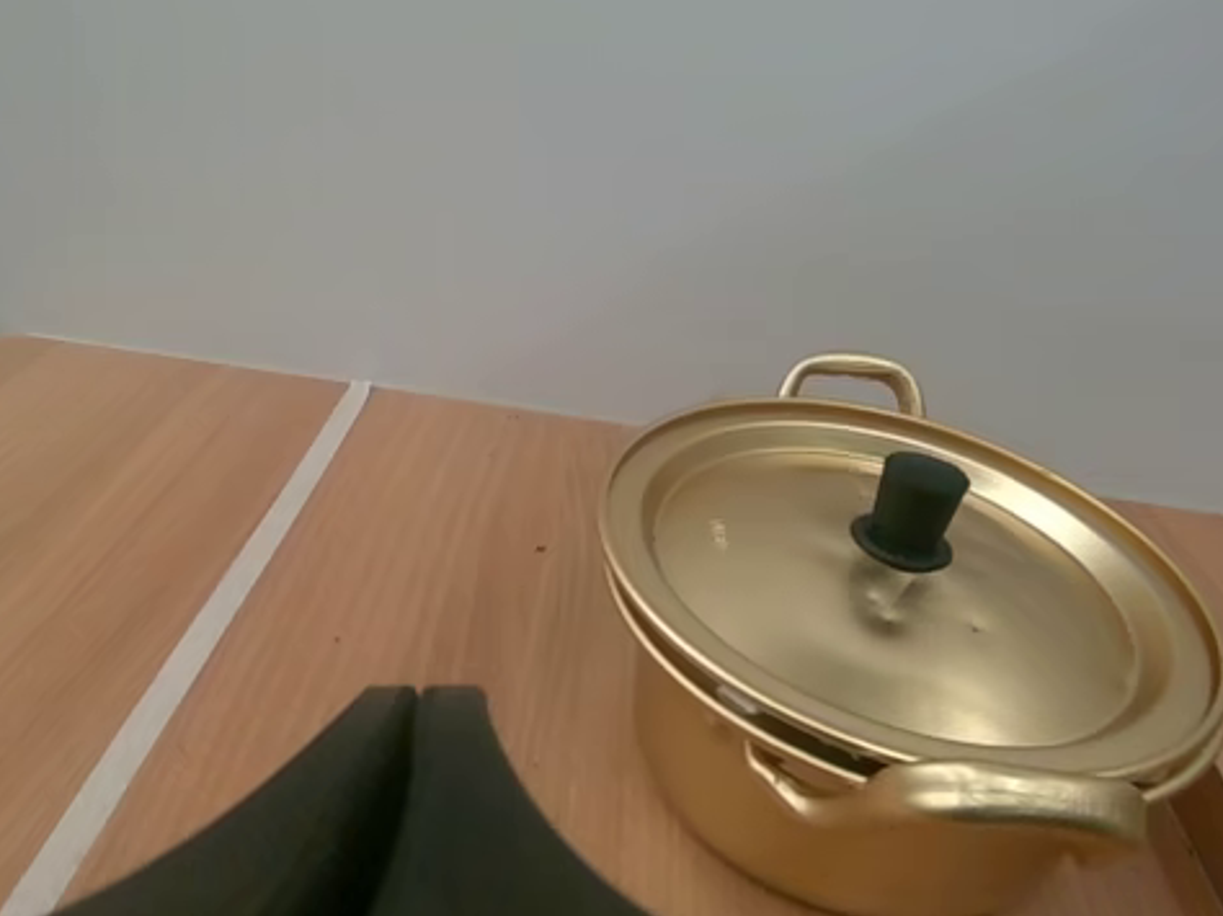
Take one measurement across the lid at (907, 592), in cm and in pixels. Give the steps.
Real span ~ 16.9 cm
Edges: (659, 426), (1168, 768)
Span in pixels = sqrt((1168 - 659)**2 + (768 - 426)**2) = 613 px
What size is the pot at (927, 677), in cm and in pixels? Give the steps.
Real span ~ 16.2 cm
Edges: (612, 476), (1141, 835)
Span in pixels = sqrt((1141 - 612)**2 + (835 - 476)**2) = 639 px
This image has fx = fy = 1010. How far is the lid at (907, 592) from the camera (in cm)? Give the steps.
Depth = focal length * real span / span in pixels = 1010 * 16.9 / 613 = 27.8 cm
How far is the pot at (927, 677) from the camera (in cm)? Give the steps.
Depth = focal length * real span / span in pixels = 1010 * 16.2 / 639 = 25.6 cm
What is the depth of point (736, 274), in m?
0.45
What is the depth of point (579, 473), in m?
0.45
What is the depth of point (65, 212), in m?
0.48
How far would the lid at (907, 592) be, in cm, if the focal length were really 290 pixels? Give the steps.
Depth = focal length * real span / span in pixels = 290 * 16.9 / 613 = 8.0 cm
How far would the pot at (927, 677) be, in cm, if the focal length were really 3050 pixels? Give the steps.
Depth = focal length * real span / span in pixels = 3050 * 16.2 / 639 = 77.3 cm
